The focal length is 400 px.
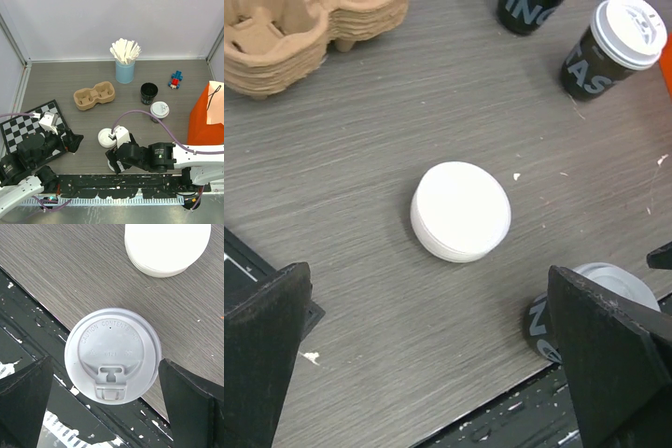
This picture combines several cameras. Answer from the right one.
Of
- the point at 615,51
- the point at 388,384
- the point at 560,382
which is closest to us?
the point at 388,384

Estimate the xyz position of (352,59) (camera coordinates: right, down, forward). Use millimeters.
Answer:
(-103, -176, 431)

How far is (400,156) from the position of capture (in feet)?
1.36

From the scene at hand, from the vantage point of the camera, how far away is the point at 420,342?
360 millimetres

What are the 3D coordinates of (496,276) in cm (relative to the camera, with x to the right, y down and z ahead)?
(4.9, 5.3, 40.7)

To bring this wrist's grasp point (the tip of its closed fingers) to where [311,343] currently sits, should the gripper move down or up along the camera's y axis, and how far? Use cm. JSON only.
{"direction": "down", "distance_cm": 8.0}

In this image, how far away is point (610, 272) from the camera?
12.94 inches

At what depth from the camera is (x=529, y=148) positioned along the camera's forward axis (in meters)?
0.48

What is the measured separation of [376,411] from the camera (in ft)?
1.08

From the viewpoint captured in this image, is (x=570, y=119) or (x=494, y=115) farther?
(x=570, y=119)

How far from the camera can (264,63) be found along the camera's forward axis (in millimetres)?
308

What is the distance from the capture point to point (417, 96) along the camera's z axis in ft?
1.46

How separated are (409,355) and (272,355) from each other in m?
0.25

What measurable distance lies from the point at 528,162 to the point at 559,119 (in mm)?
85

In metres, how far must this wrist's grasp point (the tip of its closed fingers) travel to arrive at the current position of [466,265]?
0.25

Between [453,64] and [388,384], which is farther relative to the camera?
[453,64]

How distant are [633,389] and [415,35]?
469 millimetres

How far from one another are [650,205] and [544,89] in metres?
0.20

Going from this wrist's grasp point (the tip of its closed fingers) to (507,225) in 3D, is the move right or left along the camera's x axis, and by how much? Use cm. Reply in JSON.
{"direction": "right", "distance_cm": 6.2}

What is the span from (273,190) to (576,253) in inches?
12.58

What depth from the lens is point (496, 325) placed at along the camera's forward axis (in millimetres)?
390

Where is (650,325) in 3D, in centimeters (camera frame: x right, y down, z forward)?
(4.5, 2.2, 9.0)

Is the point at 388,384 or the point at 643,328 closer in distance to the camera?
the point at 643,328

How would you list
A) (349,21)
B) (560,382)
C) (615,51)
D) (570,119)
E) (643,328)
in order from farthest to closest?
(570,119)
(615,51)
(560,382)
(349,21)
(643,328)

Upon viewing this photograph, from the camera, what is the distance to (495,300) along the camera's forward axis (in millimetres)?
398

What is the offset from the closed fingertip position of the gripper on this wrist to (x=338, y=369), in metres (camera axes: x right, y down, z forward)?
(-0.083, 0.101, 0.180)

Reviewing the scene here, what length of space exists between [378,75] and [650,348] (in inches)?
16.44
